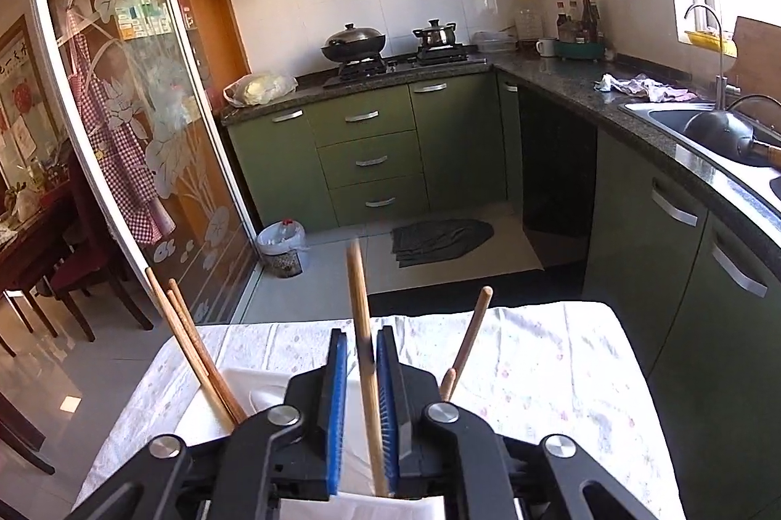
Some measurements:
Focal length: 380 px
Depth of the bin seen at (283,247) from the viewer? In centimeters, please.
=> Roughly 178.3 cm
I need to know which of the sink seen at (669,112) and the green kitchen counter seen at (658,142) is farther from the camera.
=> The sink
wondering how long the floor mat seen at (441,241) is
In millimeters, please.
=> Roughly 514 mm
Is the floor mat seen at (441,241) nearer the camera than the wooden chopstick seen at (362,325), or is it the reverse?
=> The wooden chopstick
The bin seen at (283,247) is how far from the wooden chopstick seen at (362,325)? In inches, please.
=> Roughly 66.8 in
